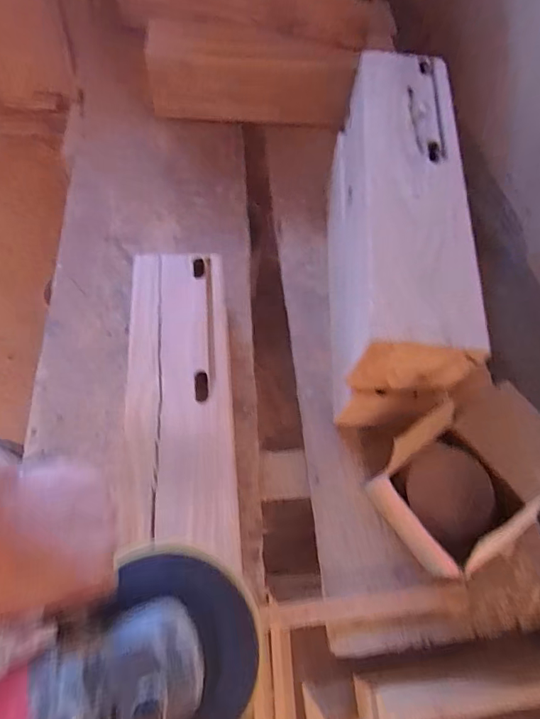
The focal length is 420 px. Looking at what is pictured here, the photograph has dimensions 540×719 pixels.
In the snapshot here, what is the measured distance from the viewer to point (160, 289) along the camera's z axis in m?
0.527

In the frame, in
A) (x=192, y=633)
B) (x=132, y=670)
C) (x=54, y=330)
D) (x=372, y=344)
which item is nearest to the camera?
(x=132, y=670)

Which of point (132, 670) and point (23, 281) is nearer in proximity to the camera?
point (132, 670)

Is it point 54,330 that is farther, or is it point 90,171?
point 90,171

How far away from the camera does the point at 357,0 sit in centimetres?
74.2

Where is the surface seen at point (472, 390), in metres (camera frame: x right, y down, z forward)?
(0.264, 0.040, 0.553)

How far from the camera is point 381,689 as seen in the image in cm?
49.6

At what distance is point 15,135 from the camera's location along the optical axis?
170.0 cm

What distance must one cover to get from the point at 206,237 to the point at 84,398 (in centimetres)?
33.1

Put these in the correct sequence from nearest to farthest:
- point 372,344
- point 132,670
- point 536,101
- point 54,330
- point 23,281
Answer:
point 132,670 → point 372,344 → point 54,330 → point 536,101 → point 23,281

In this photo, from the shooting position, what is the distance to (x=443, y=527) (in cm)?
46.6

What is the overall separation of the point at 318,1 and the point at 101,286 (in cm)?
64.6

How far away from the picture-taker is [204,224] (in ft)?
2.422

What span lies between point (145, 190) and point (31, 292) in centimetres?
91.3

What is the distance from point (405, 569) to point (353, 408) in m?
0.216

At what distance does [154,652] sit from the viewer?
0.289 metres

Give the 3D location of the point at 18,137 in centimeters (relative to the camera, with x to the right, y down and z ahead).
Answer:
(-101.5, -89.5, 169.5)

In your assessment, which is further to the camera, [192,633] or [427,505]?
[427,505]

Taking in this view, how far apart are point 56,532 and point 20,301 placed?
54.54 inches

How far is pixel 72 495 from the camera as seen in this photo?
0.299 m

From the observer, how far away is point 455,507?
47.2 cm

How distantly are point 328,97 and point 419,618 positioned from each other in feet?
2.923

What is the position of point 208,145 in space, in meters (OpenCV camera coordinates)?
(-0.122, -0.427, 0.836)
